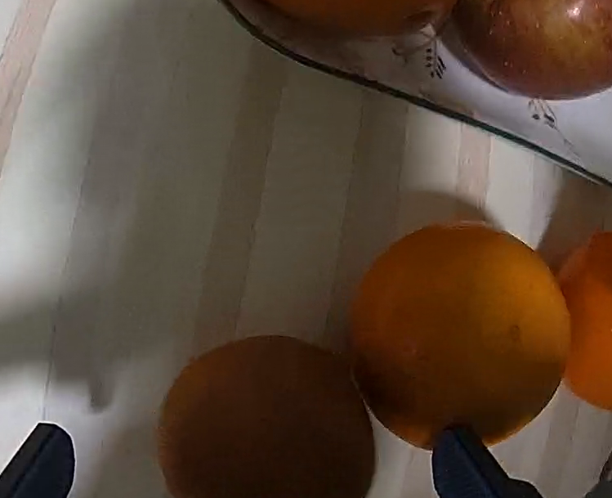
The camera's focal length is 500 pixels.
Query: Check whether the distance from the camera to pixel [476, 301] exceeds 20 cm. True or false?
Result: False
Query: Work out how far pixel [293, 3] is from the camera's viewpoint.
Result: 11.6 cm
Query: Is pixel [180, 186] out past 8 cm from the camera? True or false?
Result: True
Query: From where the camera stands, is pixel [502, 478] or pixel [60, 121] closer?
Result: Pixel [502, 478]
Query: Estimate depth: pixel [306, 450].
Result: 10.1 cm
